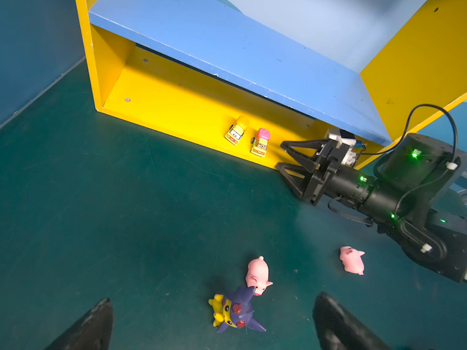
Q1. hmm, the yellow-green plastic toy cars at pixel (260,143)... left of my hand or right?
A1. right

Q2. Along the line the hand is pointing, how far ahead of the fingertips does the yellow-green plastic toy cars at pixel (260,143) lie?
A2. 316 millimeters

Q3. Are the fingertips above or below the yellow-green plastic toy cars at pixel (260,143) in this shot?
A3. below

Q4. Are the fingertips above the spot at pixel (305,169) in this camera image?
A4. no

